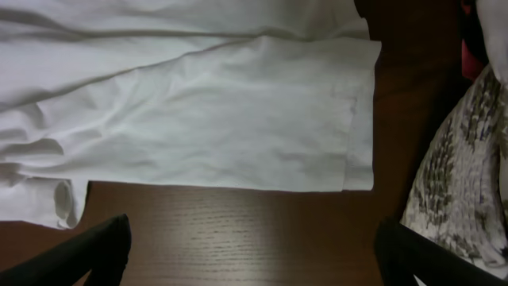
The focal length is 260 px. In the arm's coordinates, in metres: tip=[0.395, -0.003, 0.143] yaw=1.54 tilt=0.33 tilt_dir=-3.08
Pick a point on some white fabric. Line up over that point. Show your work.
White fabric: at (240, 114)
Spot straight below the gripper: (257, 163)
Error right in the image: about -0.015 m
Error up in the image: about 0.047 m
Image right, in the arm's axes = (cos(yaw), sin(yaw)) = (cos(1.54), sin(1.54)) = (0.031, 1.000)
Image up, in the arm's axes = (-sin(yaw), cos(yaw)) = (-1.000, 0.031)
Move = error right * image right + error up * image up = -0.015 * (0.031, 1.000) + 0.047 * (-1.000, 0.031) = (-0.047, -0.014) m
Target = tip + move = (0.395, -0.003) + (-0.047, -0.014) = (0.348, -0.017) m
Length of the move = sqrt((-0.047)^2 + (-0.014)^2) = 0.049 m
Lined up before moving (within 0.02 m)? 0.049 >= 0.02, so no
